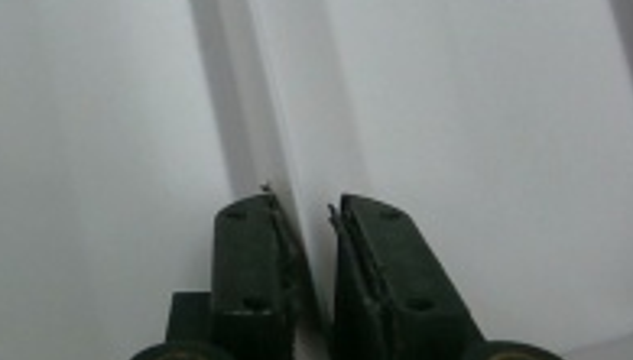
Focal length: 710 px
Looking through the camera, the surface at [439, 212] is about 10.1 centimeters away.
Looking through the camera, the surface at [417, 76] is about 10.4 centimeters away.
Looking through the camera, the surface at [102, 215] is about 9.1 centimeters away.
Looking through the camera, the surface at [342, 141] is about 10.0 centimeters away.
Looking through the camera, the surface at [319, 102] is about 10.0 centimeters away.
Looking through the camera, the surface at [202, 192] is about 9.4 centimeters away.
